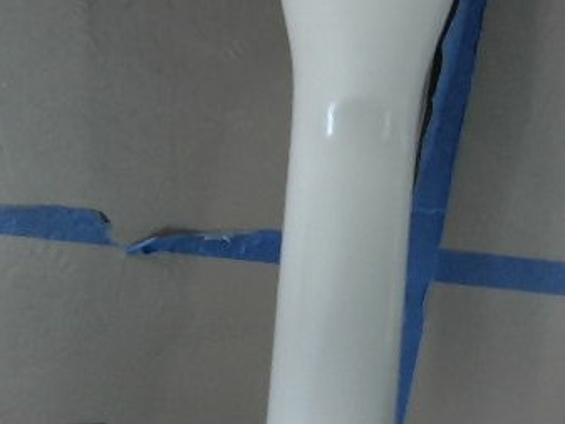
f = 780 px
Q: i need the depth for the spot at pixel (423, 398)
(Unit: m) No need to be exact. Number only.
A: 0.23
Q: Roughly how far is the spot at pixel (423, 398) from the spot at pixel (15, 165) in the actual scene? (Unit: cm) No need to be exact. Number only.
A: 13
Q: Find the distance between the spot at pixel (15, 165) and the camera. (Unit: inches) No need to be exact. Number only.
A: 8
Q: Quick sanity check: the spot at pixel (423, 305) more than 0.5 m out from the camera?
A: no
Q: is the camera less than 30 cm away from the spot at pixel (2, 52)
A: yes
